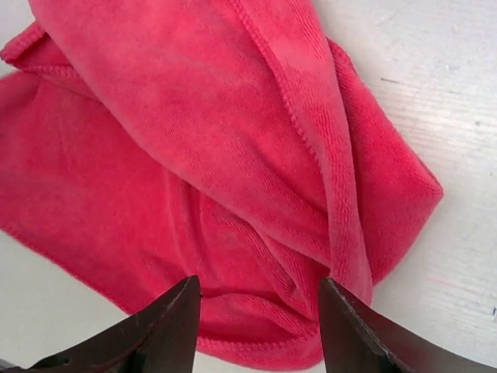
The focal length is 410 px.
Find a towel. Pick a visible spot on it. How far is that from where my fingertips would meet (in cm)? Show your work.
Where the fingertips would meet: at (258, 286), depth: about 14.9 cm
Towel: at (181, 130), depth: about 22.6 cm
Forward = object depth - fingertip depth = 22.6 - 14.9 = 7.7 cm
Right of the fingertips: about -4.3 cm
Down from the fingertips: about -7.8 cm
Distance = sqrt(forward^2 + right^2 + down^2) = sqrt(7.7^2 + (-4.3)^2 + (-7.8)^2) = 11.8 cm
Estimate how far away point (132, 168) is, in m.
0.267
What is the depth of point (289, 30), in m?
0.218
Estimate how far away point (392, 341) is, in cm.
8.7
